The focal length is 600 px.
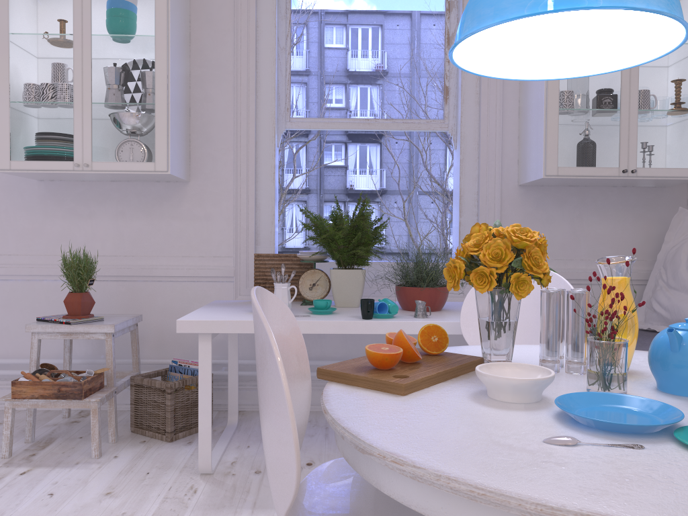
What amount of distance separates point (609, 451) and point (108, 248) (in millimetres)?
2936

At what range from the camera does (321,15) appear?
11.1 ft

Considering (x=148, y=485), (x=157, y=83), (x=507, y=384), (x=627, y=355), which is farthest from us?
(x=157, y=83)

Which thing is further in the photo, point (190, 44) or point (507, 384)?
point (190, 44)

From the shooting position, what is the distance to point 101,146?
9.30 ft

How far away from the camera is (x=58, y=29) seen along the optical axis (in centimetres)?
282

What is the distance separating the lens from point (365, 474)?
929 millimetres

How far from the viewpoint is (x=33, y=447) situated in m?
2.62

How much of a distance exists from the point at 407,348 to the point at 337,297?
4.63 feet

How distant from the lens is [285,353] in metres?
1.18

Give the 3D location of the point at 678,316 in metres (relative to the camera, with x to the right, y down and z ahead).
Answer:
(1.61, 0.28, 2.88)

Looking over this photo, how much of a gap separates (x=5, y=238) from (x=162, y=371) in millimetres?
1183

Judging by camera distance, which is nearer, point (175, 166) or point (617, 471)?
point (617, 471)

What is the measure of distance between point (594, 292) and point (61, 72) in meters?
2.97

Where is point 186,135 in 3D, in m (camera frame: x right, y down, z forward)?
(-0.84, -0.65, 3.16)

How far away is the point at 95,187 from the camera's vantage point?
3.23m

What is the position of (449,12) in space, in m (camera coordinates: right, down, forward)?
(0.60, -1.39, 3.38)

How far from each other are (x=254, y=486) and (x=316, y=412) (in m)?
0.98

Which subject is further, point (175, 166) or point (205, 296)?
point (205, 296)

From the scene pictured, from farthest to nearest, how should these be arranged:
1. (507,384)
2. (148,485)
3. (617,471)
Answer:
(148,485) → (507,384) → (617,471)

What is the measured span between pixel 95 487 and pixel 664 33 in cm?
235

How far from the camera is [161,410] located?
2.74 meters

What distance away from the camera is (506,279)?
1.36m
